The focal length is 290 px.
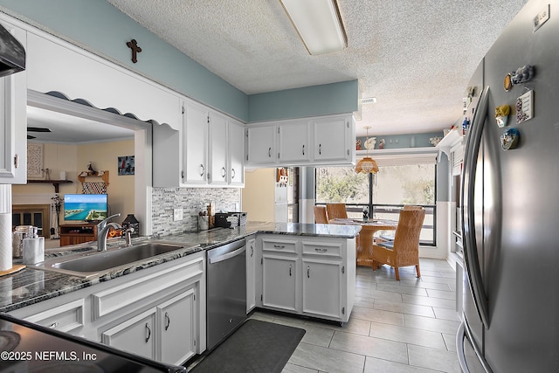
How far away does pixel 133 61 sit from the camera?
2.10 m

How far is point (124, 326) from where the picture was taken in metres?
1.65

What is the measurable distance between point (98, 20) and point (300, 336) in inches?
114

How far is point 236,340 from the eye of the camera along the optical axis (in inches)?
102

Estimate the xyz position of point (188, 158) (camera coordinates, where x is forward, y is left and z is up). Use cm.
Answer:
(271, 84, 26)

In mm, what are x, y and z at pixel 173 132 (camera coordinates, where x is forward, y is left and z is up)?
(2641, 954, 487)

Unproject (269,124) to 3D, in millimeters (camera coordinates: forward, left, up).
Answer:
(3633, 124, 767)

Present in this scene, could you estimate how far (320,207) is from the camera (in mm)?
5320

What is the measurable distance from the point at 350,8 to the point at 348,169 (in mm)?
5022

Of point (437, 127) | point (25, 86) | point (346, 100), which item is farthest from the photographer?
point (437, 127)

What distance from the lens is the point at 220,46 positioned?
2.52 m

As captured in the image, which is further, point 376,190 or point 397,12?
point 376,190

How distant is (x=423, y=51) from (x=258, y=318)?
2.98 meters

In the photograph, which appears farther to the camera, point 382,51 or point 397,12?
point 382,51

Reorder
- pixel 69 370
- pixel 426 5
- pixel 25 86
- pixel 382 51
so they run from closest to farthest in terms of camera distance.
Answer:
pixel 69 370 → pixel 25 86 → pixel 426 5 → pixel 382 51

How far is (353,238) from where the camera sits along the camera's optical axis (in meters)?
3.01

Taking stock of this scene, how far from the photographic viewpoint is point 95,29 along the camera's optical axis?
184 cm

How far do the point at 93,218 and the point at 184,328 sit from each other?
413cm

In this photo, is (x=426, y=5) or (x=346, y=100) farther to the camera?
(x=346, y=100)

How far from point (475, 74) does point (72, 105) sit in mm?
2387

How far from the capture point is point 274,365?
225cm

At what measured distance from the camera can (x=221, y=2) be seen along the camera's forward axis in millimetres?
1921

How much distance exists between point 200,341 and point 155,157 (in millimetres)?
1622
